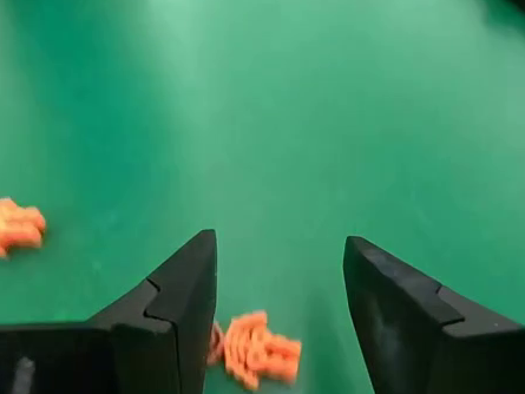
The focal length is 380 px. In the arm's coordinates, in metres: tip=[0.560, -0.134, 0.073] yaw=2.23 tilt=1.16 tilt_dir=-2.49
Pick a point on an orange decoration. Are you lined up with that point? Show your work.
Orange decoration: at (5, 225)
Going straight down, the gripper lands at: (276, 294)
Error right in the image ≈ -0.090 m
Error up in the image ≈ 0.016 m
Image right, in the arm's axes = (cos(yaw), sin(yaw)) = (cos(2.23), sin(2.23)) = (-0.612, 0.790)
Image up, in the arm's axes = (-sin(yaw), cos(yaw)) = (-0.790, -0.612)
Move = error right × image right + error up × image up = -0.090 × (-0.612, 0.790) + 0.016 × (-0.790, -0.612) = (0.042, -0.081) m
New position = tip + move = (0.560, -0.134) + (0.042, -0.081) = (0.602, -0.215) m
Length of the move = √(0.042² + (-0.081)²) = 0.091 m
Lined up (within 0.02 m)? 0.091 ≥ 0.02, so no
